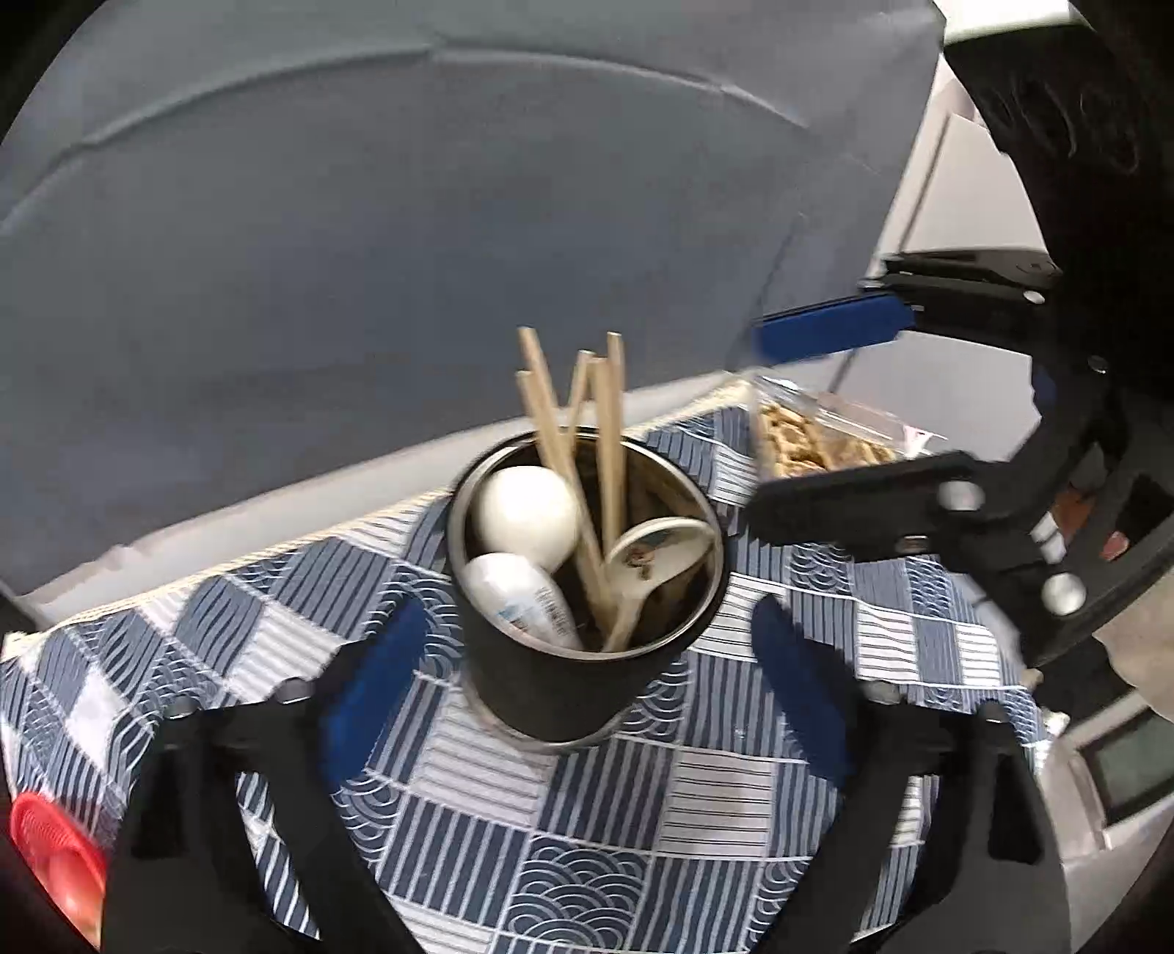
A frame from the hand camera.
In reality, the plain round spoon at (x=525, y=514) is 1.6 inches wide.
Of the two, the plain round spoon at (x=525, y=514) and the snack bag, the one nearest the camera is the plain round spoon.
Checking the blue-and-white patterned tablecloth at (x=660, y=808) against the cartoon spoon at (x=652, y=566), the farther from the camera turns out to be the blue-and-white patterned tablecloth.
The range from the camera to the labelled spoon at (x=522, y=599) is 6.2 inches.
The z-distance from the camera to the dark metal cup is 7.2 inches.
